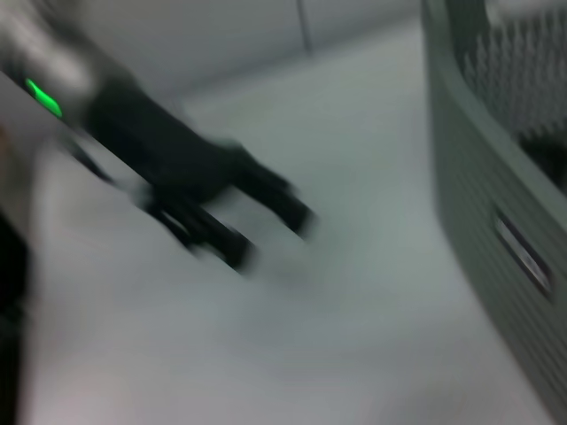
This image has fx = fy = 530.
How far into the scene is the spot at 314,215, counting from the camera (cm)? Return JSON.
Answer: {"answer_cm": 52.7}
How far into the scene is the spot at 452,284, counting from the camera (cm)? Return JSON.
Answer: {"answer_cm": 43.5}
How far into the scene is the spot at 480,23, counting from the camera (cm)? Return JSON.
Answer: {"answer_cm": 39.1}
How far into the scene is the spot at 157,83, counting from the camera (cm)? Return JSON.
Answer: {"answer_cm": 69.1}
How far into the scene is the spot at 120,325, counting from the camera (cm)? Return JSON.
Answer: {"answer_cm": 48.1}
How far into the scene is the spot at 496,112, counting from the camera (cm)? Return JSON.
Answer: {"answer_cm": 44.4}
